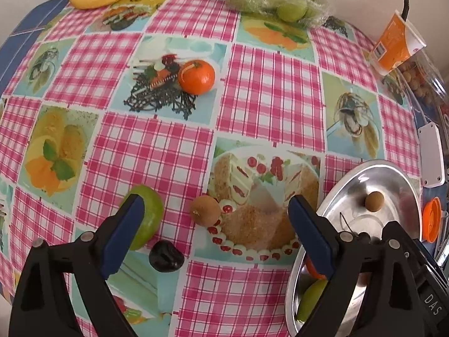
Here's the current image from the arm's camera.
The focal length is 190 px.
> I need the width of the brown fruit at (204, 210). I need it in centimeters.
2.6 cm
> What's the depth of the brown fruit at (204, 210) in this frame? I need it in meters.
Roughly 0.144 m.
